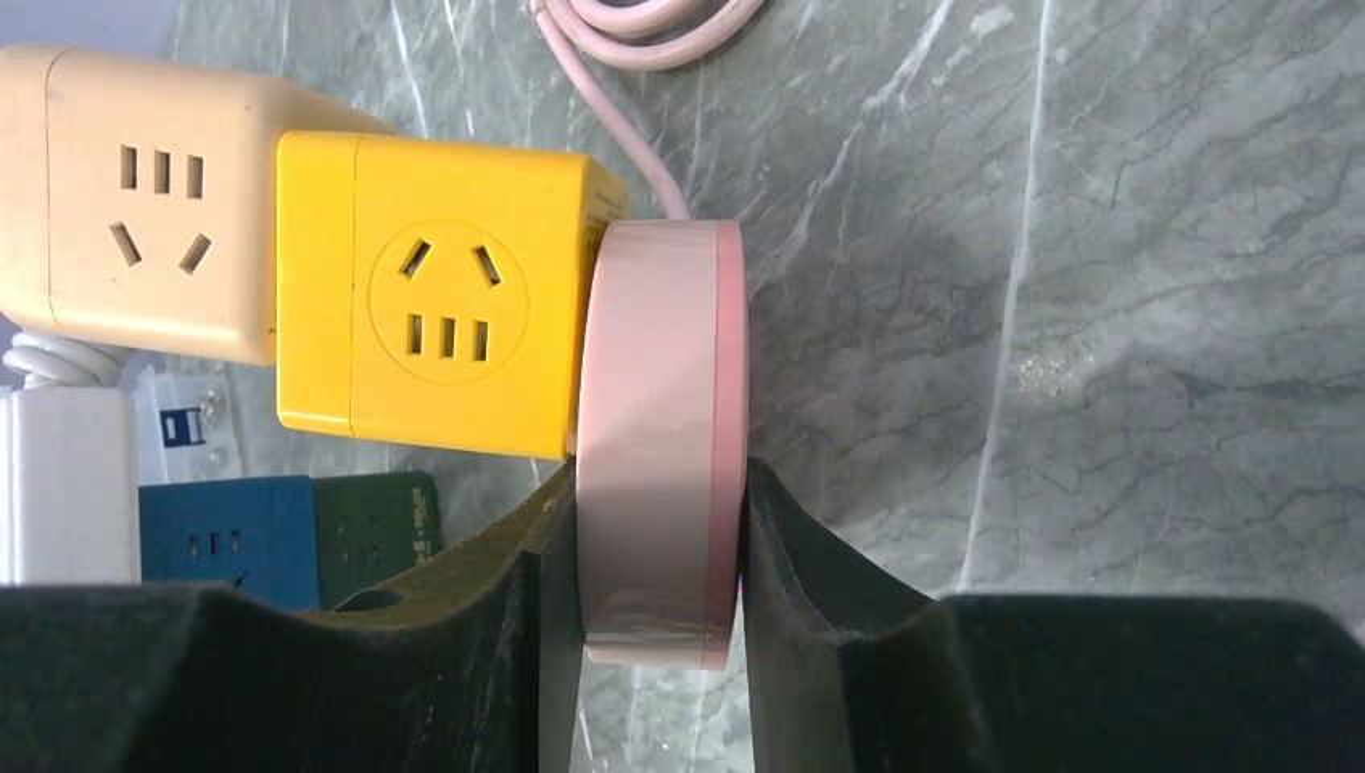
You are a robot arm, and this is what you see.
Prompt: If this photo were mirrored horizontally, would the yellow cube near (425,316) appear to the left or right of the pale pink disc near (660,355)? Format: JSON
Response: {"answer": "right"}

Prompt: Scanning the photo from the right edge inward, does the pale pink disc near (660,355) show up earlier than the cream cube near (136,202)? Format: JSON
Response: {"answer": "yes"}

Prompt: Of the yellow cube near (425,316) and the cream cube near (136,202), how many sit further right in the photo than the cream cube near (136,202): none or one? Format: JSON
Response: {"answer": "one"}

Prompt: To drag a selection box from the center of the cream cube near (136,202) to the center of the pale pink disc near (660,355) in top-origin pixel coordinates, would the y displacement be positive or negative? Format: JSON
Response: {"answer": "positive"}

